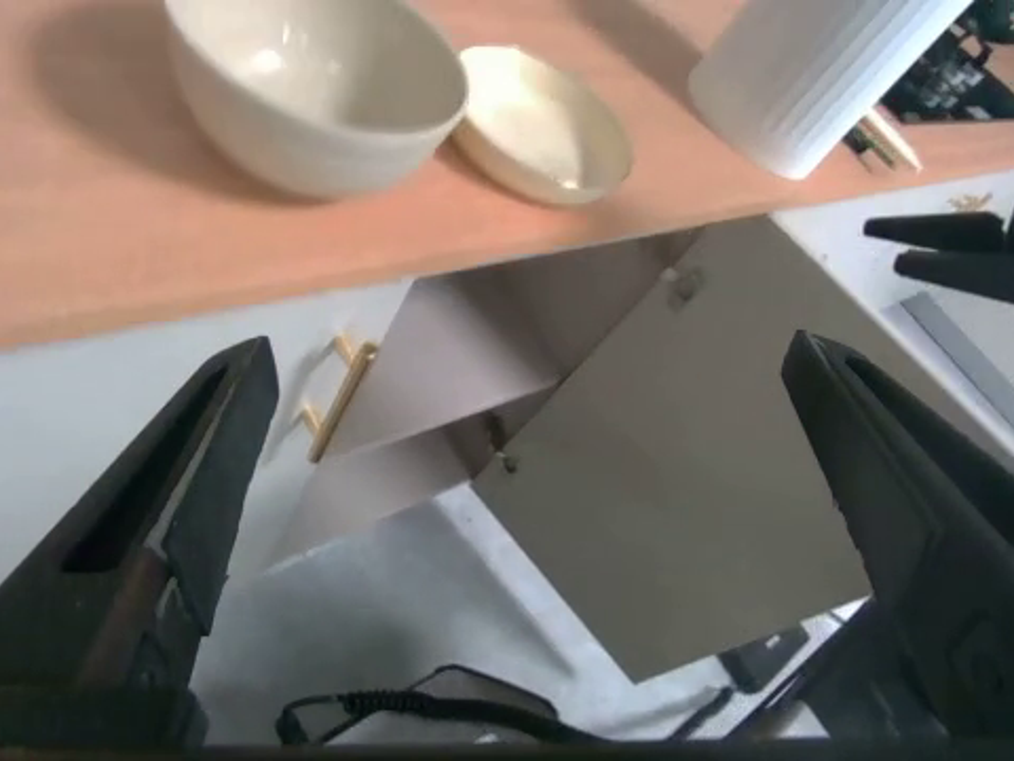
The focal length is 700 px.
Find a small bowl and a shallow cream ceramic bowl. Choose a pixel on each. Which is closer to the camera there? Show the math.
Small bowl: at (539, 134), depth ≈ 48.3 cm
Shallow cream ceramic bowl: at (324, 83), depth ≈ 40.0 cm
Compare the depths: 40.0 < 48.3
Answer: shallow cream ceramic bowl
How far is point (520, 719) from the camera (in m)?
0.791
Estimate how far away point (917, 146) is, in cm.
90.3
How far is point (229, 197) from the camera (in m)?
0.316
